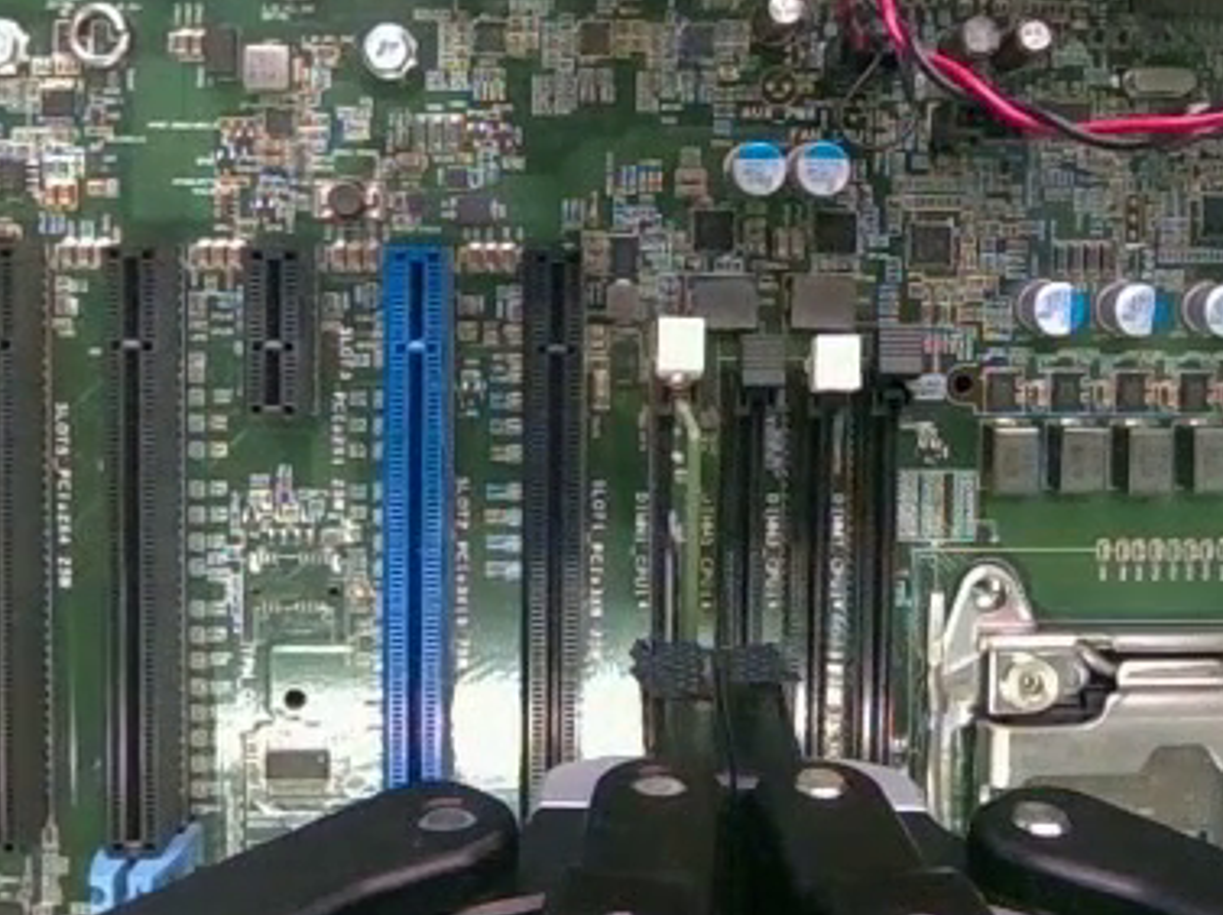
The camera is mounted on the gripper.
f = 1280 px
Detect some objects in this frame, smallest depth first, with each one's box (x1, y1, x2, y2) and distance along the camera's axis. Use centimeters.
1. white plastic connector: [808, 334, 863, 396]; 17.8 cm
2. white plastic connector: [655, 315, 707, 386]; 17.9 cm
3. blue expansion slot: [380, 247, 451, 785]; 18.8 cm
4. black expansion slot: [243, 247, 315, 419]; 18.8 cm
5. black expansion slot: [107, 247, 188, 847]; 19.0 cm
6. black memory slot: [522, 250, 587, 788]; 19.1 cm
7. black memory slot: [714, 373, 769, 649]; 19.4 cm
8. black memory slot: [843, 386, 902, 762]; 19.6 cm

